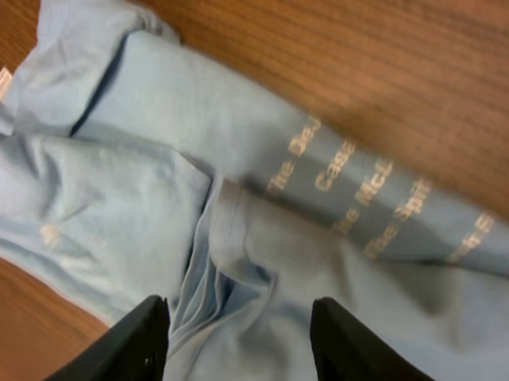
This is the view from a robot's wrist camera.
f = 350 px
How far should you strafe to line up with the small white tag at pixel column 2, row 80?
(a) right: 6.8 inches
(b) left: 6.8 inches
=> b
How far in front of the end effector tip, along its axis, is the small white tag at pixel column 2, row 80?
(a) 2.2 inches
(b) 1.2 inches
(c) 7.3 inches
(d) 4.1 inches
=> c
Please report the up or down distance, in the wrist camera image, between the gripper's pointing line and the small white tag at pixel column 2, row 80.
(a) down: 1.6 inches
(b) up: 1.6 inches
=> b
